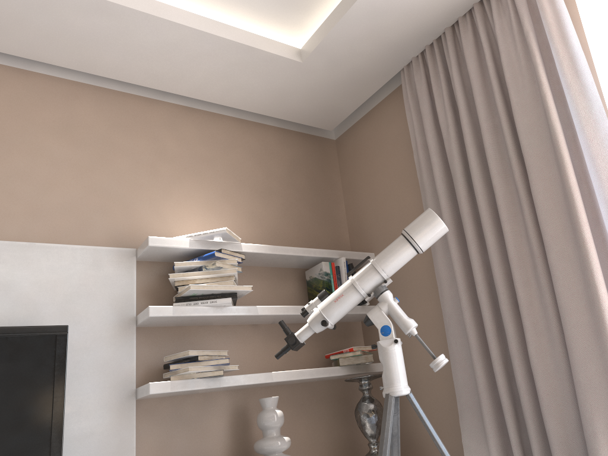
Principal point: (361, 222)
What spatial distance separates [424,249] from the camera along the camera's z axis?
2.00 meters

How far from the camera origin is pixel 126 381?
2.31m

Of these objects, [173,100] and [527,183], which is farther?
[173,100]

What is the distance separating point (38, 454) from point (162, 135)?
1.65 m

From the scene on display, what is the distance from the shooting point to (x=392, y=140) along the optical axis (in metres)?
3.16

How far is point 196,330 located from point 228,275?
0.36 metres

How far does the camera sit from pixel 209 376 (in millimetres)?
2324

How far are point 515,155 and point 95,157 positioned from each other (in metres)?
2.03

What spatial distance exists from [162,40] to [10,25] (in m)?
0.63

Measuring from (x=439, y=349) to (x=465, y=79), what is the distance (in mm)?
1379

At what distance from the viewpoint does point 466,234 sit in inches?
94.3

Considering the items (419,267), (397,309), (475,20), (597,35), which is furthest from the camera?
(419,267)

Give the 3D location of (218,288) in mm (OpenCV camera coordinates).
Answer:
(-671, 309, 2444)

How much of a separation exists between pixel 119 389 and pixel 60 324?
376 millimetres

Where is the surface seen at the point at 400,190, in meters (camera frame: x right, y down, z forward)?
(0.23, -0.19, 3.06)

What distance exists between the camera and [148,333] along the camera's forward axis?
8.13 feet

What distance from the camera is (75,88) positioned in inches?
106

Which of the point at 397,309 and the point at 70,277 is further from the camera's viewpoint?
the point at 70,277

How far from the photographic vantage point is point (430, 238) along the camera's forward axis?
1981mm

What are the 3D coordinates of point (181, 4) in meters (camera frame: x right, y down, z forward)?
(-0.88, -1.07, 2.56)

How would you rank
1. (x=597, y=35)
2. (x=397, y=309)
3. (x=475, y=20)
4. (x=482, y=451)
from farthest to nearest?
(x=475, y=20), (x=482, y=451), (x=597, y=35), (x=397, y=309)

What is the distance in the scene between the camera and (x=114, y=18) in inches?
92.3

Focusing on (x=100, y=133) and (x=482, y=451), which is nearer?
(x=482, y=451)
